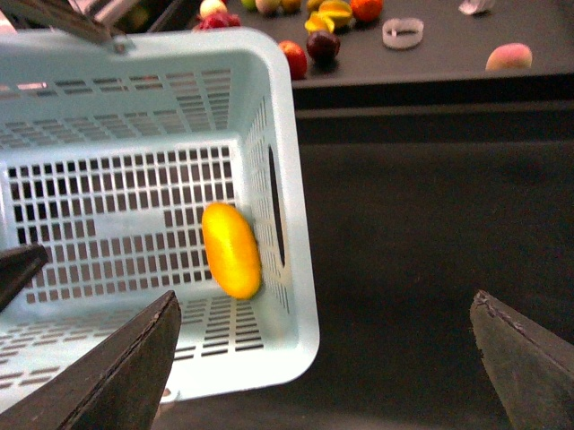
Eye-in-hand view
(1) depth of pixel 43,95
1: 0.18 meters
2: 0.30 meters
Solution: 2: 0.30 meters
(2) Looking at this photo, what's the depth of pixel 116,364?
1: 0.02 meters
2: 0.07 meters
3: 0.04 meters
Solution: 2: 0.07 meters
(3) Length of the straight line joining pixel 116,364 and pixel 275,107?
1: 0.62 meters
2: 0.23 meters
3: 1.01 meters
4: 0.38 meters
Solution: 2: 0.23 meters
